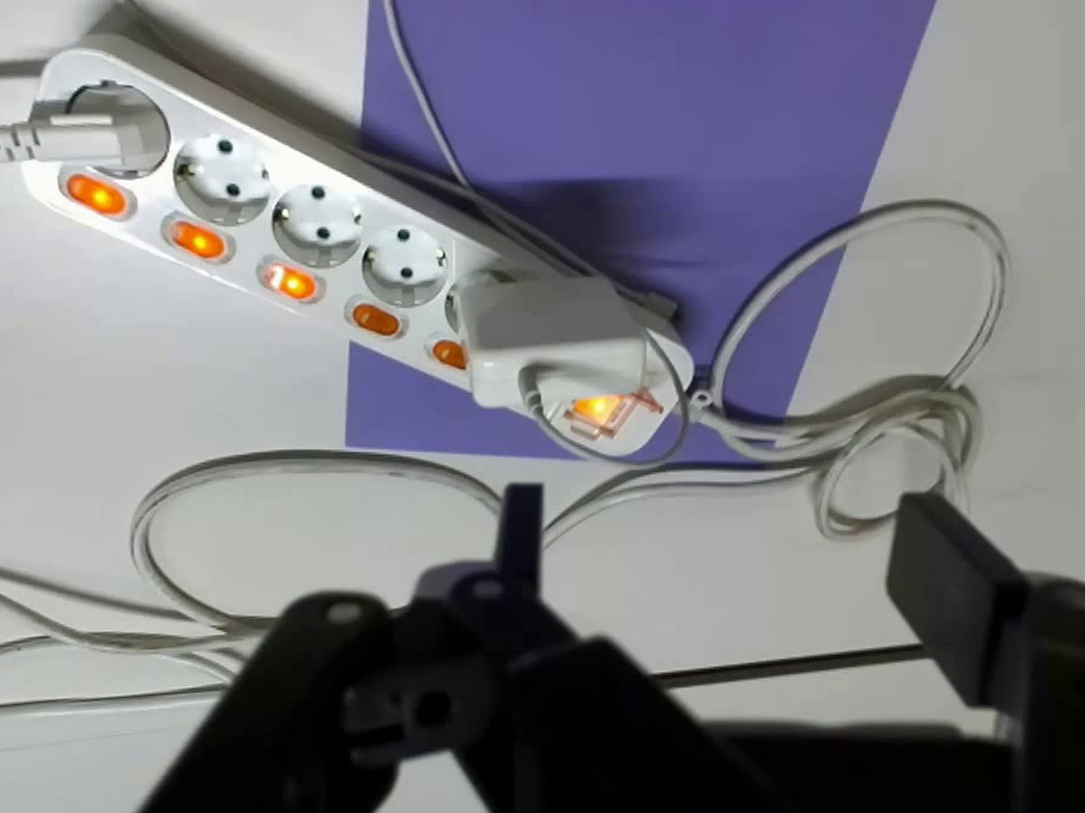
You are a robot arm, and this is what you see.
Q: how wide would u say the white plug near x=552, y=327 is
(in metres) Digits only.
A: 0.073
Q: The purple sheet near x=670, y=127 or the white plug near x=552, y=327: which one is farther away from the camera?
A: purple sheet
